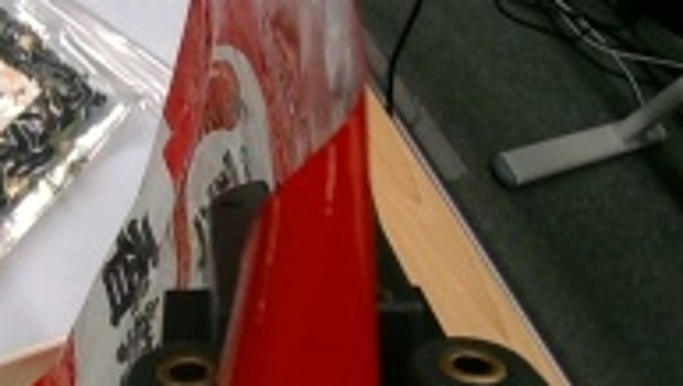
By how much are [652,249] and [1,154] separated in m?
1.534

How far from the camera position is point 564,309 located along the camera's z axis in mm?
1449

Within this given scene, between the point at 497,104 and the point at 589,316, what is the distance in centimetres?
46.4

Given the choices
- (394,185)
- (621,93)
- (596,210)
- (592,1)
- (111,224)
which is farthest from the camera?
(592,1)

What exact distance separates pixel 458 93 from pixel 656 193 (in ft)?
1.588

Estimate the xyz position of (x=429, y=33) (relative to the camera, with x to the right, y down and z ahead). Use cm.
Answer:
(17.9, -33.7, 167.8)

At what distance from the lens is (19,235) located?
1.008 feet

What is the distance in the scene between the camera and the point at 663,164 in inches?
71.47

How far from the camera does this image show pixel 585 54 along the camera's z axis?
190.1cm

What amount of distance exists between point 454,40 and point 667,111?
439 millimetres

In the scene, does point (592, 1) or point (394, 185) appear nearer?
point (394, 185)

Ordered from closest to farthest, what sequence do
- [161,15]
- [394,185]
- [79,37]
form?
[79,37]
[161,15]
[394,185]

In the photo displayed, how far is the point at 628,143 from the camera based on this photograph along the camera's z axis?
5.687 ft

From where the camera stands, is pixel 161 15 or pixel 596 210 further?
pixel 596 210

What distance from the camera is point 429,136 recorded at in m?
1.520

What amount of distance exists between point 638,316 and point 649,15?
2.941 ft

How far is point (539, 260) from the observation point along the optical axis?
148.4cm

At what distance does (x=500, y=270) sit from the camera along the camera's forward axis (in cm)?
142.8

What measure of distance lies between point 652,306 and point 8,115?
145.1 cm

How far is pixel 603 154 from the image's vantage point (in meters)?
1.683

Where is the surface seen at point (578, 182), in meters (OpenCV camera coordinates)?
(0.468, -0.021, 1.648)

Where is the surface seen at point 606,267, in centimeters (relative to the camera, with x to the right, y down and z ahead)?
(49.3, 14.1, 155.7)
